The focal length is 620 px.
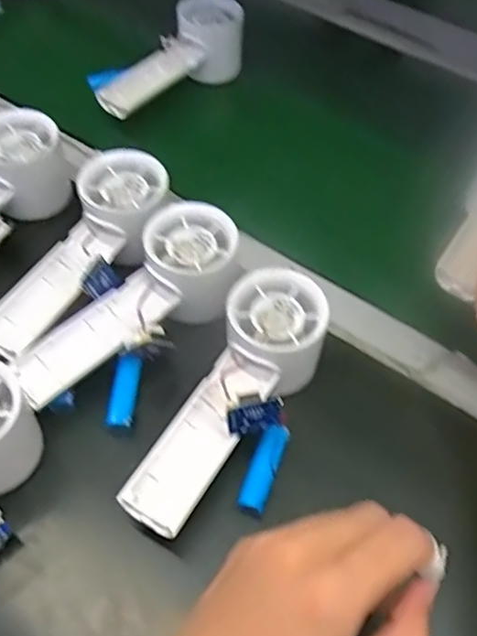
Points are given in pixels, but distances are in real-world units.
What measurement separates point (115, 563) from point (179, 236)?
195 millimetres

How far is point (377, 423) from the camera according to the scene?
1.325 ft

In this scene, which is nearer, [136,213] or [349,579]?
[349,579]

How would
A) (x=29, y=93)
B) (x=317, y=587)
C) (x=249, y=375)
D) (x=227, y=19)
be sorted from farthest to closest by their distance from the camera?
(x=29, y=93) → (x=227, y=19) → (x=249, y=375) → (x=317, y=587)

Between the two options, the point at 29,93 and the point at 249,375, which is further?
the point at 29,93

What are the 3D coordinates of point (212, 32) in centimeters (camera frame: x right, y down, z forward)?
(-2.3, -25.4, 55.6)

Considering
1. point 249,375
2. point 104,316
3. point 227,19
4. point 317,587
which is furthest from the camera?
point 227,19

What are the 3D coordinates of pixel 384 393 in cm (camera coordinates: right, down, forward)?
(9.6, 4.9, 40.2)

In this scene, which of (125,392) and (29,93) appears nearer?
(125,392)

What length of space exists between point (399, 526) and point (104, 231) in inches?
10.39

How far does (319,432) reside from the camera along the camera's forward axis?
41.1cm

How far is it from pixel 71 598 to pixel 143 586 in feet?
0.117

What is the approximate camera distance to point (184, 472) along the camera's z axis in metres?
0.334

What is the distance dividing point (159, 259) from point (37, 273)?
81 mm

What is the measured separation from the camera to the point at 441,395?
0.390 metres

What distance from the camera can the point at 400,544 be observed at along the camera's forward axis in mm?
233

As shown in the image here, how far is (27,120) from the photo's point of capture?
44.5 cm

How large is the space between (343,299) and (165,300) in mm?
118

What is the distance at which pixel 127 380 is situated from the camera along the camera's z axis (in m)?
0.373

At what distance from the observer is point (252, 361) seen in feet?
1.156

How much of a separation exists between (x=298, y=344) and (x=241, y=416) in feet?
0.179

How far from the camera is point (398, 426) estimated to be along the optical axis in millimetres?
399

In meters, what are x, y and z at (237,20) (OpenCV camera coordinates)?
(-0.001, -0.270, 0.566)
